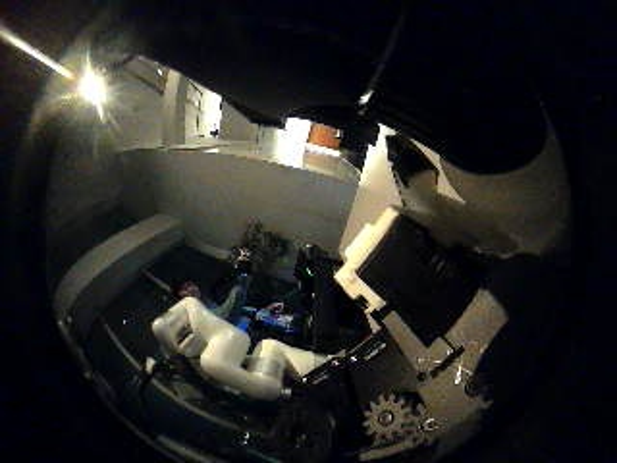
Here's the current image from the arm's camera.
Along the camera's viewing axis, the surface at (317, 126) is 14 feet out.
Judging by eye, the surface at (178, 222) is 8 feet from the camera.
Checking the surface at (369, 191) against the surface at (290, 174), the farther from the camera turns out to be the surface at (290, 174).
The surface at (182, 172) lies at roughly 6 feet from the camera.
The camera sees the surface at (290, 286) at a depth of 8 feet.
distance from the surface at (290, 174) to the surface at (178, 222) is roughly 8 feet
